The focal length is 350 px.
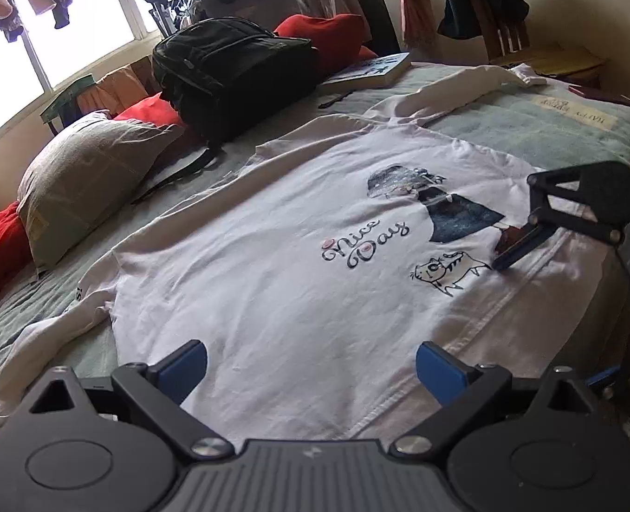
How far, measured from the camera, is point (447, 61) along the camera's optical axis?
181.9 cm

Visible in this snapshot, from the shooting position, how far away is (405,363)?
0.202 meters

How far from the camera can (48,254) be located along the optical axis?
1.891 feet

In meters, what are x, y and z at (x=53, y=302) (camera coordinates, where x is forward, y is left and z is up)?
(0.438, 0.423, -0.073)

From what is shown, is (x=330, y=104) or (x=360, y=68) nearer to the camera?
(x=330, y=104)

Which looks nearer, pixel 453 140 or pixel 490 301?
pixel 490 301

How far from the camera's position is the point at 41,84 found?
5.376ft

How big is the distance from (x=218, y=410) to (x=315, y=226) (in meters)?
0.197

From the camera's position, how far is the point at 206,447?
5.9cm

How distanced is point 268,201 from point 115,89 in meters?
1.697

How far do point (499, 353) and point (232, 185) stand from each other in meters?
0.375

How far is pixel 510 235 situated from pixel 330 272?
0.154 m

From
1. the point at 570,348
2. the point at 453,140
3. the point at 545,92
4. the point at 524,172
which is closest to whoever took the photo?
the point at 570,348

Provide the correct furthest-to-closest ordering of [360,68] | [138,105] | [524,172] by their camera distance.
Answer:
1. [138,105]
2. [360,68]
3. [524,172]

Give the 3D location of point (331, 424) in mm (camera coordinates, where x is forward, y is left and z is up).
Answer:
(187, -10, -99)

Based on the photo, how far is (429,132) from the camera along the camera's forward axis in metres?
0.417

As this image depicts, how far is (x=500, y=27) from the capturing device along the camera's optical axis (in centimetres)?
102.1

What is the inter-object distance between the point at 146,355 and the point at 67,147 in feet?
2.354

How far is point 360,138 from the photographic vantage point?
0.467 metres

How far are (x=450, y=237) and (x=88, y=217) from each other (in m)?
0.685

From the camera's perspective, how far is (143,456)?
0.053m

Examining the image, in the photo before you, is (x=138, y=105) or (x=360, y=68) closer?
(x=360, y=68)

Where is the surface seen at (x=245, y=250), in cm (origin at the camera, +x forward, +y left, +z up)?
(34.4, 7.0, 0.6)
